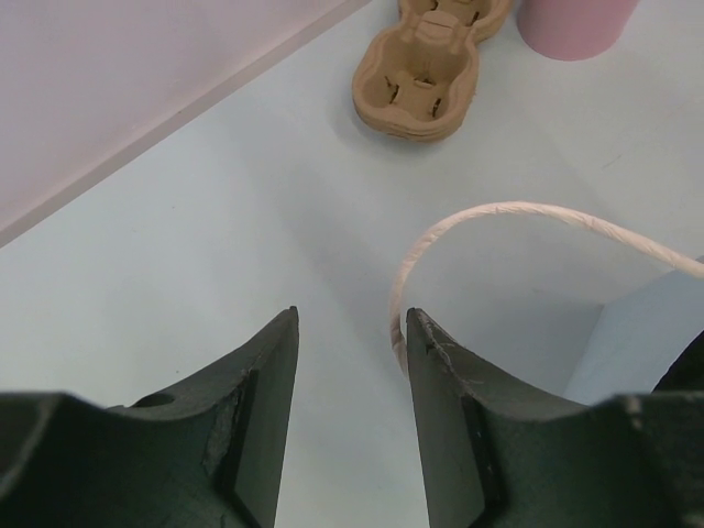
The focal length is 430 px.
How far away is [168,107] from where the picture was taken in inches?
19.37

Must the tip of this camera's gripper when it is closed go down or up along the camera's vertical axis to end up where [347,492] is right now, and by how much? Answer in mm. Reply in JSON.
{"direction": "down", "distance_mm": 176}

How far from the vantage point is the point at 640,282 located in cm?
37.3

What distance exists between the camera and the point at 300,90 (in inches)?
18.68

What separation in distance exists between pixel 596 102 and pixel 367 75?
228 mm

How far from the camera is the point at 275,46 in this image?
0.503 metres

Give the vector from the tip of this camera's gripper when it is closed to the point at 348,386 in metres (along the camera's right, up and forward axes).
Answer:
(-0.005, -0.090, 0.239)

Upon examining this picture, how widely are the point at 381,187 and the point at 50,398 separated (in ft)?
1.344

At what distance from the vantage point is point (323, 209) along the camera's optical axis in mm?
435

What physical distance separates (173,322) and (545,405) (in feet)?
1.381

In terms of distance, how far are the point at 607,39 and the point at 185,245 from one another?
47.0cm

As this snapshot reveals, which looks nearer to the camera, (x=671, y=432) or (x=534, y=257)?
(x=671, y=432)

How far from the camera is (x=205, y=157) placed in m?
0.471

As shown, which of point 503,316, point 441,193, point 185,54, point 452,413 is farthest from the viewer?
point 185,54

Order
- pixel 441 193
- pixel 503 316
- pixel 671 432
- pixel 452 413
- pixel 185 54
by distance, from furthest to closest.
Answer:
pixel 185 54 > pixel 441 193 > pixel 503 316 > pixel 452 413 > pixel 671 432

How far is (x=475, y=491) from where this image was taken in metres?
0.067

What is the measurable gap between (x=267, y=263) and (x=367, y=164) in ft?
0.469

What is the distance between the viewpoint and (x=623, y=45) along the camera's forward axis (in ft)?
1.408

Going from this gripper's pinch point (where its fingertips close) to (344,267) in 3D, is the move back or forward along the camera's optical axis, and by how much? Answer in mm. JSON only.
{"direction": "forward", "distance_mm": 267}

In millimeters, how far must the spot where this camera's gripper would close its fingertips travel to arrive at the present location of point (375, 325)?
253

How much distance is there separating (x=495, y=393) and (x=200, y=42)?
0.489m

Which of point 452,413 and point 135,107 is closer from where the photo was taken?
point 452,413

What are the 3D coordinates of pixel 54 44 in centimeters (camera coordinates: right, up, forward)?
(-26.3, 19.4, 37.1)

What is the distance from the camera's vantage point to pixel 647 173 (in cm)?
39.5

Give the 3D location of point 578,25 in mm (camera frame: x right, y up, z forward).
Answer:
(206, 224, 395)

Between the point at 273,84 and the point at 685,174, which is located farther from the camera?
the point at 273,84

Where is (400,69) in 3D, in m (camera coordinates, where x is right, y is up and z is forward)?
(0.045, 0.197, 0.427)
